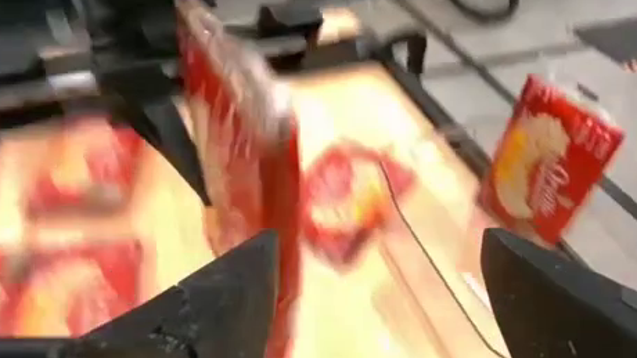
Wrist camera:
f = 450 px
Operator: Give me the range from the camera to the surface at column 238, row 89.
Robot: ~0.135 m.
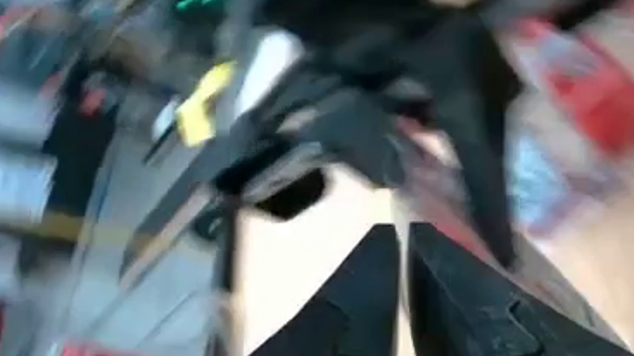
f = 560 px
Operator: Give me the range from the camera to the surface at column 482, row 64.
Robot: ~0.187 m.
